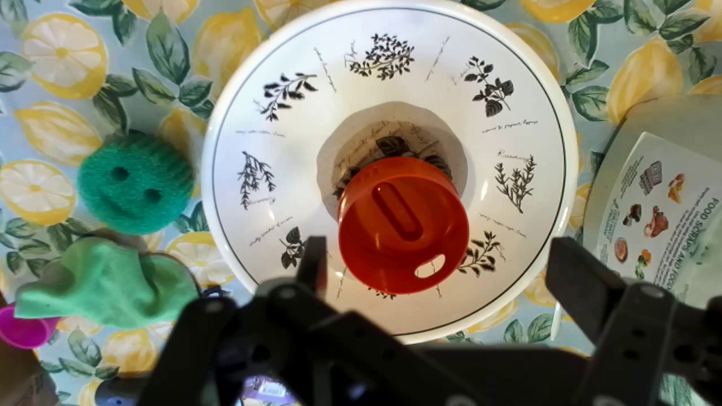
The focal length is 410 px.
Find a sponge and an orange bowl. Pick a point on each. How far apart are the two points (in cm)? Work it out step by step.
Sponge: at (136, 182), depth ~ 39.3 cm
Orange bowl: at (403, 225), depth ~ 43.0 cm
Gap across the image ~ 26.0 cm
Depth gap = 43.0 - 39.3 = 3.7 cm
Straight-line distance = sqrt(gap across the image**2 + depth gap**2) = sqrt(26.0**2 + 3.7**2) = 26.3 cm
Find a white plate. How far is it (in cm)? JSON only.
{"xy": [305, 157], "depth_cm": 41.1}
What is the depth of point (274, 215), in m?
0.424
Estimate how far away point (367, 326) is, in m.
0.093
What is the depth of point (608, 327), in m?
0.093
